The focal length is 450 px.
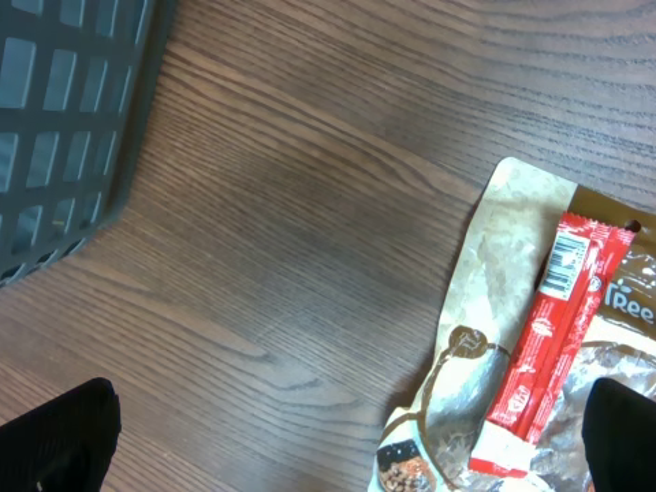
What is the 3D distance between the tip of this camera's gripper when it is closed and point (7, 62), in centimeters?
16.6

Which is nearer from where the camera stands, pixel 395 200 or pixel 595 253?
pixel 595 253

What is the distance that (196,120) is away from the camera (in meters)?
0.285

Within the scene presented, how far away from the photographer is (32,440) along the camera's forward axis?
0.073m

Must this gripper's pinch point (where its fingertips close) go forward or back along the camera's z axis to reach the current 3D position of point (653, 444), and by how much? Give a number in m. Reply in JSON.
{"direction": "back", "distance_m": 0.033}

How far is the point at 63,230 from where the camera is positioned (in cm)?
24.1

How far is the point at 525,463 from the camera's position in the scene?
247 millimetres

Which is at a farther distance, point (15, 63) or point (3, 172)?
point (3, 172)

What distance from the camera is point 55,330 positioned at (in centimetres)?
35.1

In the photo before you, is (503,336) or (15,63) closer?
(15,63)

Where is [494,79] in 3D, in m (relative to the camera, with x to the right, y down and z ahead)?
(0.091, -0.091, 0.240)

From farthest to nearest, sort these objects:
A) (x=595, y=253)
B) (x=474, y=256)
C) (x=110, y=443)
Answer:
(x=474, y=256) → (x=595, y=253) → (x=110, y=443)

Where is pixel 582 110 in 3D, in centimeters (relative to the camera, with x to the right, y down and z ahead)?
(13.8, -7.3, 23.3)

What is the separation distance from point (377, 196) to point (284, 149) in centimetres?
6.4

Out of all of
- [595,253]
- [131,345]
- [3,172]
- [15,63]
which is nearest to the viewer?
[15,63]

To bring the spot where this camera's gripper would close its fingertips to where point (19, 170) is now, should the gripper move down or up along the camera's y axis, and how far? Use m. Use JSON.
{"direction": "up", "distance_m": 0.066}

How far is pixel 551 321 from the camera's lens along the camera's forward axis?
0.224 metres

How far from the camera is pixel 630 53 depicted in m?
0.223

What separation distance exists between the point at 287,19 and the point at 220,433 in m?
0.290

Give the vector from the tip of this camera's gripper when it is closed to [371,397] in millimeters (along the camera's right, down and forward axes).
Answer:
(27, 68, 204)

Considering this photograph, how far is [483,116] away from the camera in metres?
0.245

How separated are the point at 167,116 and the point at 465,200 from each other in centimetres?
19.5

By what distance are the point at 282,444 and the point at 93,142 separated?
23.7 centimetres

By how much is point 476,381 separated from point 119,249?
25.8 centimetres

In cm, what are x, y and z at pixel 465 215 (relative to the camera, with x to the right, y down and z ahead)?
(8.1, -1.8, 25.9)

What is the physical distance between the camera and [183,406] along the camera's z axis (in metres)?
0.339

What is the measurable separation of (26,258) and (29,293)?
0.514 feet
